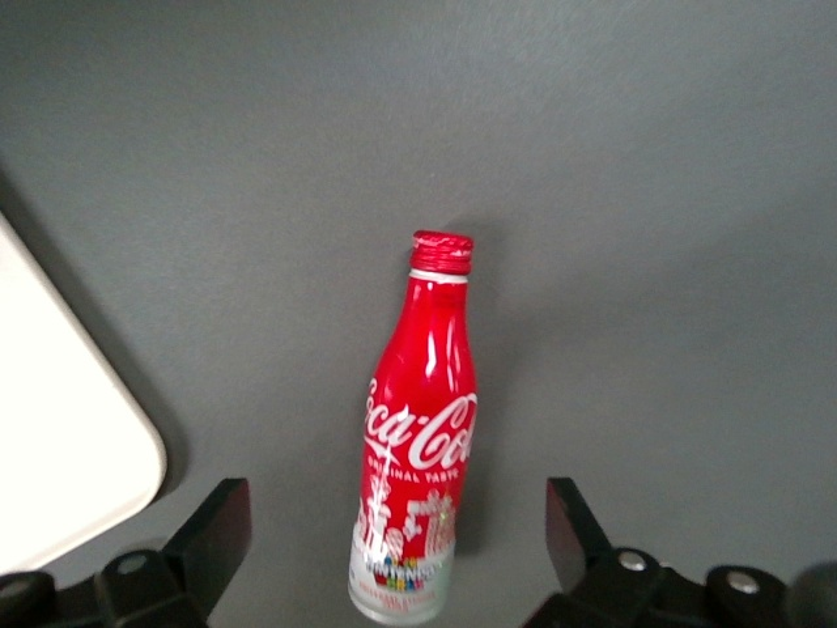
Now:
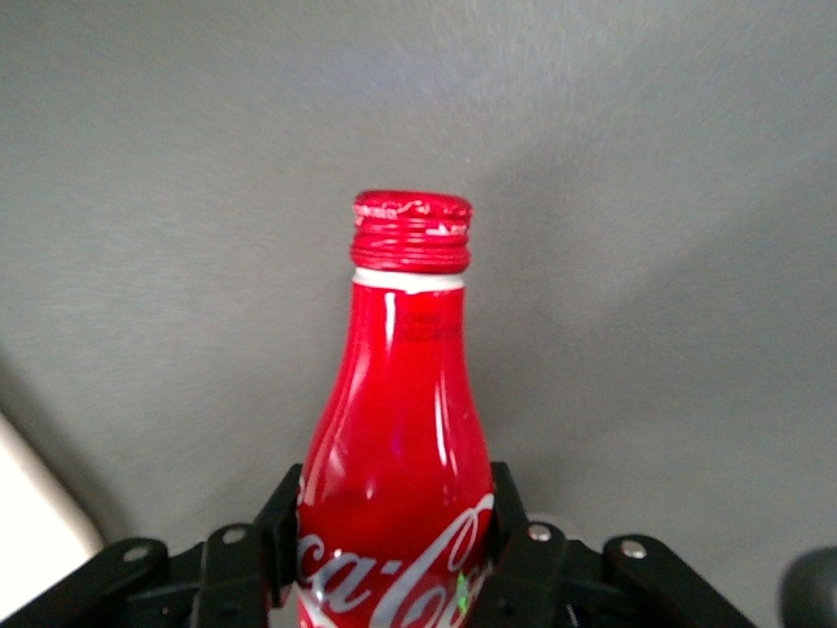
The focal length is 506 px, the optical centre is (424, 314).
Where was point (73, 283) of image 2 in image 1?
[149, 259]
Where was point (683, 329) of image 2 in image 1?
[586, 299]
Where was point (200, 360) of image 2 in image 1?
[238, 316]
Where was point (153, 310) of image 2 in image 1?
[205, 279]
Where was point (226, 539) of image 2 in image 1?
on the gripper
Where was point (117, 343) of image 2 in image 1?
[178, 303]
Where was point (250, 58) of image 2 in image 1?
[280, 103]
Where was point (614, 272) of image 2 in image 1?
[535, 258]
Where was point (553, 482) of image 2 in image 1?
[493, 412]
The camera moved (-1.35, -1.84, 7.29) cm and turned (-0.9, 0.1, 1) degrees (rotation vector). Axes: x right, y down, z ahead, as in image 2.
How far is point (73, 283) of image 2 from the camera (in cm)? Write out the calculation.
Same point in image 1: (149, 259)
Lens distortion: small
Without the rotation = (149, 259) rotated by (0.9, -0.1, -1) degrees = (146, 256)
Disparity in x = 146 - 73 = 73 px
Pixels from centre = 146 - 424 = -278 px
Depth = (focal length * move right - pixels from centre * move ahead) / disparity = (506 * (-1.35) - (-278) * 7.29) / 73 = (-683.1 - (-2026.62)) / 73 = 1343.52 / 73 = 18.4 cm
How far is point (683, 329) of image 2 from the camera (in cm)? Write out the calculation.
Same point in image 1: (586, 299)
Lens distortion: small
Without the rotation = (586, 299) rotated by (0.9, -0.1, -1) degrees = (585, 288)
Disparity in x = 585 - 683 = -98 px
Pixels from centre = 585 - 424 = 161 px
Depth = (focal length * move right - pixels from centre * move ahead) / disparity = (506 * (-1.35) - 161 * 7.29) / (-98) = (-683.1 - 1173.69) / (-98) = -1856.79 / (-98) = 18.9 cm
